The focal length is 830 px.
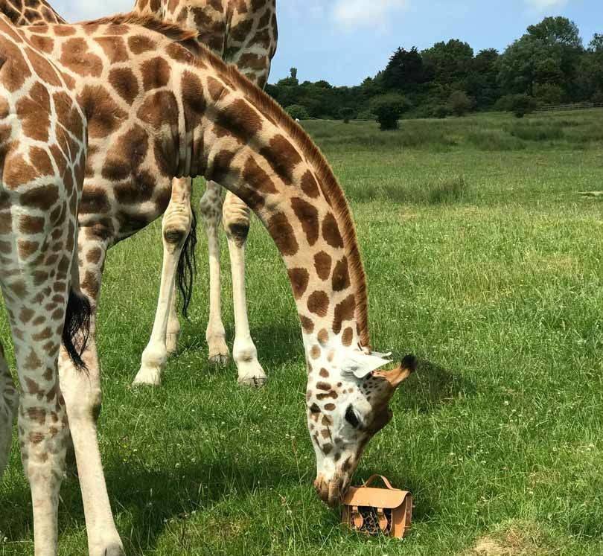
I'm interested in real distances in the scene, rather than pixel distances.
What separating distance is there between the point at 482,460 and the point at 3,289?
3.08 metres

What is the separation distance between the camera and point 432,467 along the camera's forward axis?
5.02 metres

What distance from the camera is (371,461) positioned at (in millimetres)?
5141

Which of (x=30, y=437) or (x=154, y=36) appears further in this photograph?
(x=154, y=36)

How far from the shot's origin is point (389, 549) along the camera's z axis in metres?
4.14

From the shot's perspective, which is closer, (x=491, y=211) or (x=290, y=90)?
(x=491, y=211)

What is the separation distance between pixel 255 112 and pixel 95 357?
157 centimetres

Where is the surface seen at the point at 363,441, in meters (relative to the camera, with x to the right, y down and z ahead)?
(0.34, 0.90, 4.56)

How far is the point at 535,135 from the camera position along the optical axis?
3566 centimetres

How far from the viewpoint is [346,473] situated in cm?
450

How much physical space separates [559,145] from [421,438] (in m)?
29.5

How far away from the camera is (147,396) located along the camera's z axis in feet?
20.9

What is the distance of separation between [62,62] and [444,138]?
32.0 m

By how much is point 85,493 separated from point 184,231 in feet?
10.4

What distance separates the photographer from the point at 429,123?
4897cm

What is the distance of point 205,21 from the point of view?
662 cm

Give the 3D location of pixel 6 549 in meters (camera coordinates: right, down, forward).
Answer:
(-1.48, 1.36, 4.16)

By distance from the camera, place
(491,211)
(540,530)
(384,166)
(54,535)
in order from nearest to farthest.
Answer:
1. (54,535)
2. (540,530)
3. (491,211)
4. (384,166)

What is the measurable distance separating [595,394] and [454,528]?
2067mm

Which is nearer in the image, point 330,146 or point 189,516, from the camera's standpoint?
point 189,516

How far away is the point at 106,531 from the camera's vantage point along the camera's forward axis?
3.96 m

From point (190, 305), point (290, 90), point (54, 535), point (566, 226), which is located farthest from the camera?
point (290, 90)

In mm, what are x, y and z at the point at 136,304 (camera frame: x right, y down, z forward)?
(-1709, 270, 8586)
